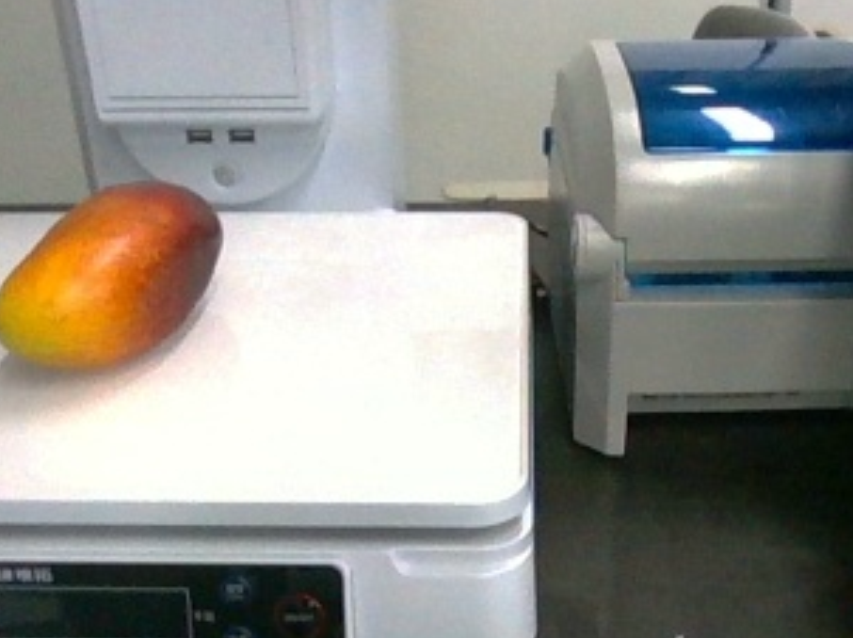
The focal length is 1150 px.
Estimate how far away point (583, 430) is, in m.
0.56
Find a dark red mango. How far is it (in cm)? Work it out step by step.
Position in the image: (108, 275)
Endpoints: (55, 224), (168, 338)
Apparent size = sqrt((168 - 55)**2 + (338 - 224)**2) = 161 px
Physical size ~ 5.9 cm
Depth = focal length * physical size / apparent size = 1150 * 5.9 / 161 = 42.1 cm
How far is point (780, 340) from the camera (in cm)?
52.5
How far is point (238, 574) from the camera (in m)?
0.37
